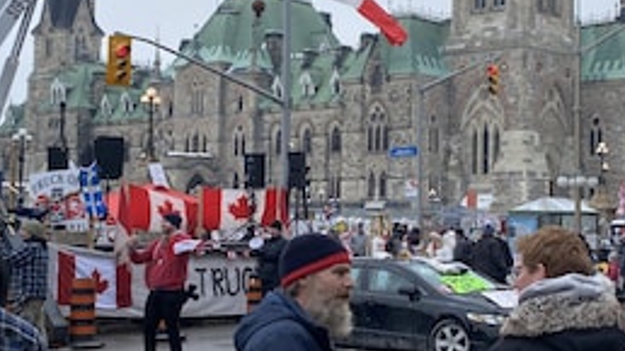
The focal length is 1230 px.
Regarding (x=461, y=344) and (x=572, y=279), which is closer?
(x=572, y=279)

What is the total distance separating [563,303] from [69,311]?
16464 millimetres

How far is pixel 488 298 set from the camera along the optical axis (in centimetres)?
1668

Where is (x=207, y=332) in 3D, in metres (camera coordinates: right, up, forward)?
(-1.77, -2.67, 21.17)

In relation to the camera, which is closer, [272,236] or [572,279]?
[572,279]

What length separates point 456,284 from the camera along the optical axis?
1723 cm

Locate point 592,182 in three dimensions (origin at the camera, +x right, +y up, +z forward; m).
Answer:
(15.76, -0.41, 68.39)

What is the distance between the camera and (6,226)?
19828 millimetres

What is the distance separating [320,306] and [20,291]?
41.1ft

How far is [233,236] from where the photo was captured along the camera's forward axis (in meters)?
29.9

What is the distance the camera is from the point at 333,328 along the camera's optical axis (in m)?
4.36

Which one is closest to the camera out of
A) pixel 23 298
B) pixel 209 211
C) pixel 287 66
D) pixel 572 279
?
pixel 572 279

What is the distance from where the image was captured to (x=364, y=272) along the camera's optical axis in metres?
17.7

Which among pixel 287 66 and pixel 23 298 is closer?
pixel 23 298

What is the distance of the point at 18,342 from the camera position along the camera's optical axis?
4747mm

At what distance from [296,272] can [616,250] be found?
28968 millimetres

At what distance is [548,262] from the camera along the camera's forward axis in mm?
4571

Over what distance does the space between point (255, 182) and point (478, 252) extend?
845cm

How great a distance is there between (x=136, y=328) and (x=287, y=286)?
1798 cm

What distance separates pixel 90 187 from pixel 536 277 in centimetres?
2131

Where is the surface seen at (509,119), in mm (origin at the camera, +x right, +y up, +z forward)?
(12558, 3544, 77616)

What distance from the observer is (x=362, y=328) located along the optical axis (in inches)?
687

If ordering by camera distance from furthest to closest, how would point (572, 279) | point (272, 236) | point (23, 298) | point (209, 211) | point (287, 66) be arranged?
point (209, 211)
point (287, 66)
point (272, 236)
point (23, 298)
point (572, 279)
